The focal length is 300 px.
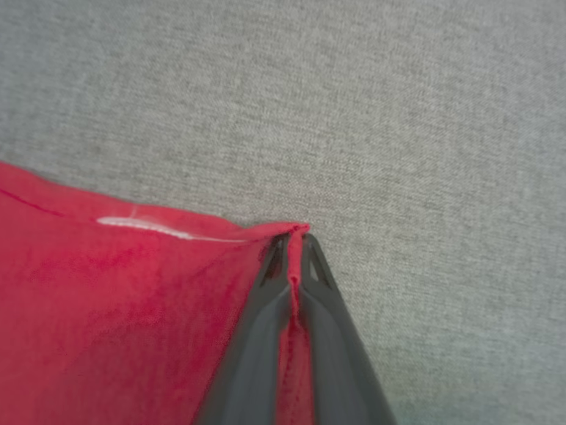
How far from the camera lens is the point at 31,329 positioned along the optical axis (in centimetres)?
8.1

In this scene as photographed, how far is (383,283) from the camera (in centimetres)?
9.7

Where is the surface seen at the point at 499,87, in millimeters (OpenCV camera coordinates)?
(80, -46, 109)

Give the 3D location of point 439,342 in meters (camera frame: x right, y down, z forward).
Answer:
(0.051, 0.043, 0.097)

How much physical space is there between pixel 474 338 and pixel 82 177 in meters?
0.135

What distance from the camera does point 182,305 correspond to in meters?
0.087

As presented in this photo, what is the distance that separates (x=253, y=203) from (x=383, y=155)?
0.046m

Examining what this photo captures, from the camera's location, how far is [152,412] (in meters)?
0.083

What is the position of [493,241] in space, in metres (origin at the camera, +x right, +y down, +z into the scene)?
(0.072, 0.010, 0.103)

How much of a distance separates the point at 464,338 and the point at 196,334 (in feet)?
0.283

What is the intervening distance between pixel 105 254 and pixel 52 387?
3.9 cm

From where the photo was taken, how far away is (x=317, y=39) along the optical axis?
10.2 cm

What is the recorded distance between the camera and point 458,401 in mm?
97

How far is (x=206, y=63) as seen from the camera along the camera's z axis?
9.6 cm

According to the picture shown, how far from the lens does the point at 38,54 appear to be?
0.090 metres

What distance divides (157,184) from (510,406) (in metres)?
0.138

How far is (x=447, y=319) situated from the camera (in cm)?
9.8

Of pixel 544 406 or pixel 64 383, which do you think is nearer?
pixel 64 383

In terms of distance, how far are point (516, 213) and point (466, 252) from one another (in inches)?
0.98
